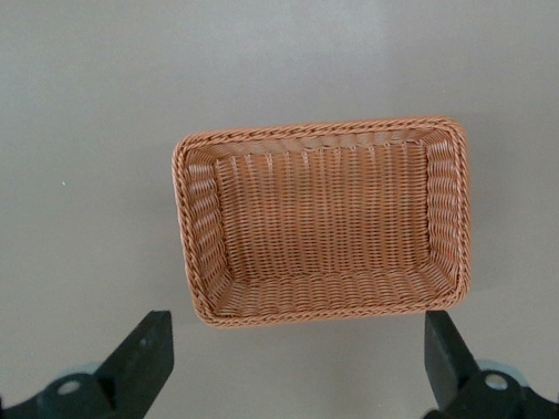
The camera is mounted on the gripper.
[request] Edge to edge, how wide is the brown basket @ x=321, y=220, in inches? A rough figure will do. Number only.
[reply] 10
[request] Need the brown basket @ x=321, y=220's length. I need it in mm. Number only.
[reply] 341
